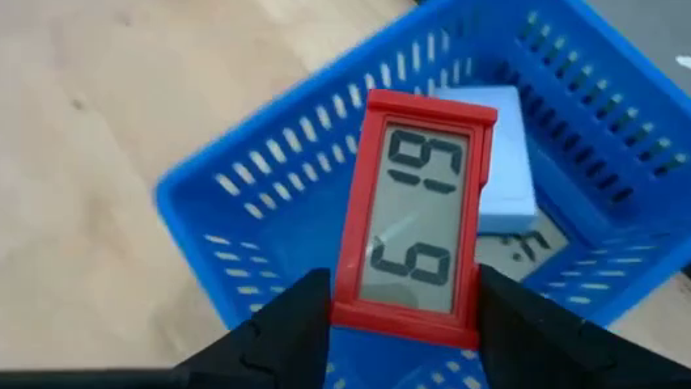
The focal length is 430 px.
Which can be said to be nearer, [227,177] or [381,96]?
[381,96]

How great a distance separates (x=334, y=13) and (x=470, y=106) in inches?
5.35

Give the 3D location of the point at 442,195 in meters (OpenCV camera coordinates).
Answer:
(0.023, 0.000, 0.099)

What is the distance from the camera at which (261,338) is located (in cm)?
6.7

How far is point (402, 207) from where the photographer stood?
0.325 ft

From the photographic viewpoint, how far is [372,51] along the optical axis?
0.448 feet

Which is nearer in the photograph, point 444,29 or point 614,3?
point 444,29

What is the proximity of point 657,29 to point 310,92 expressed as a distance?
17.1 cm

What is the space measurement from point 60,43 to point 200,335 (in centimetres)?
17.4

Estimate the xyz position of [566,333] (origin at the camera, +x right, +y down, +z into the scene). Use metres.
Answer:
(0.036, 0.023, 0.068)

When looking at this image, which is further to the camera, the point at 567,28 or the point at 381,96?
the point at 567,28

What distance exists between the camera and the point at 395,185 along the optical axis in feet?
0.331

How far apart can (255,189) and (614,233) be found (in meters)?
0.137

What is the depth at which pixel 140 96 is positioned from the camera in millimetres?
213

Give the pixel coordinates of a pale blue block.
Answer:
[497, 157]

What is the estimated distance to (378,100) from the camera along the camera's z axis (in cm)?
10.6

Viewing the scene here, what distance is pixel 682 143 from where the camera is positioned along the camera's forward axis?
0.124m

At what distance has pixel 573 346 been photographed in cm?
6.3
